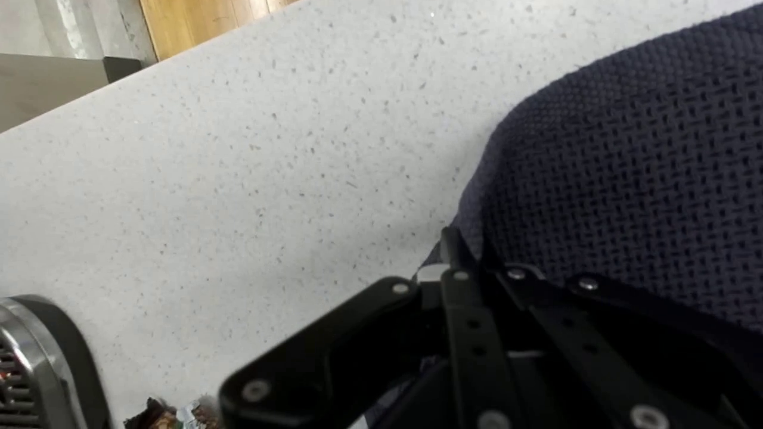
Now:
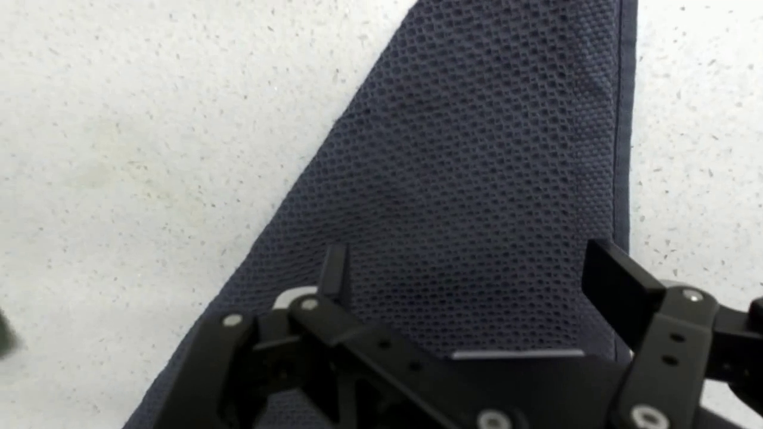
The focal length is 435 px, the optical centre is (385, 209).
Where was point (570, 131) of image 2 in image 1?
out of view
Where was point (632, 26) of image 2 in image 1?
out of view
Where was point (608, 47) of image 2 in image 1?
out of view
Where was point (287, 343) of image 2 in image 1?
on the gripper
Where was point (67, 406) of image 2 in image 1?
out of view
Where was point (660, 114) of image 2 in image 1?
out of view
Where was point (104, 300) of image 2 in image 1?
out of view
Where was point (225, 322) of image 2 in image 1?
on the gripper
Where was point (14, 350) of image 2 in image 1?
out of view
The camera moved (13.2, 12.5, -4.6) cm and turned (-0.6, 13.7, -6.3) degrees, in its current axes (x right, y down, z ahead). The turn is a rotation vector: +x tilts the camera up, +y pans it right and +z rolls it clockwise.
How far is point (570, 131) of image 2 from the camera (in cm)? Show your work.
Match in image 1: out of view, so can't triangulate
Depth ≈ 20.2 cm
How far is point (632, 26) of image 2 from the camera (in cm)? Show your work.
Match in image 1: out of view, so can't triangulate
Depth ≈ 19.0 cm
